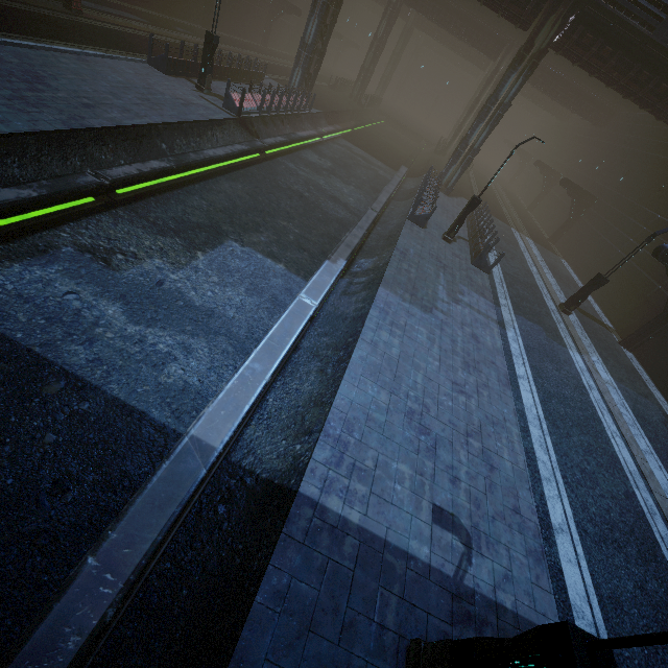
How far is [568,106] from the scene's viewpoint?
3659 centimetres

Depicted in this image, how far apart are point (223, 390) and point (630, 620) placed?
8824mm

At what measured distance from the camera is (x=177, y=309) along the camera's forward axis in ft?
26.7

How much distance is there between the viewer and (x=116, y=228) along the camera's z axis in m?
9.16

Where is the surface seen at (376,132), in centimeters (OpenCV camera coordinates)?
(506, -2417, 3997)

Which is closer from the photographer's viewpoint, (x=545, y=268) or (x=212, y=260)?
(x=212, y=260)

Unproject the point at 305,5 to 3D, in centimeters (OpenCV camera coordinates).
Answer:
(-385, -4401, 4478)

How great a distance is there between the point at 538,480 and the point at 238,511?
22.5 feet

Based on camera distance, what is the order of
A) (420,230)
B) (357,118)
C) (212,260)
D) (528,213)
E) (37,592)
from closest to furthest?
1. (37,592)
2. (212,260)
3. (420,230)
4. (357,118)
5. (528,213)

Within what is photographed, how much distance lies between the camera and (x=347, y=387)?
23.8ft

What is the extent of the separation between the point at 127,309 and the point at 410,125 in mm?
56729

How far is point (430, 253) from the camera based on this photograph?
1555cm

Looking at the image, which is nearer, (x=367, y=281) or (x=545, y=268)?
(x=367, y=281)

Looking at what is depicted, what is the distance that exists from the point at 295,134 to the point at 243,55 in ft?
53.8

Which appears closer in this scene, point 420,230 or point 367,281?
point 367,281

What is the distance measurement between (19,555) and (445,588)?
5.93m

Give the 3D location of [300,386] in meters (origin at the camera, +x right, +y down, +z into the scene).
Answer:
(-0.79, 1.23, 7.80)

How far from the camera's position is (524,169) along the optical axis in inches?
2146

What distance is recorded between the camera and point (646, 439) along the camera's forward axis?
11906mm

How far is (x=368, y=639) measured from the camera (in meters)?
4.33

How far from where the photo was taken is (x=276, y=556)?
4.51 metres

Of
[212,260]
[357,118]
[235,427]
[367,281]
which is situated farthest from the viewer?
[357,118]

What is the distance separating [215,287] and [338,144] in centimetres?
2316
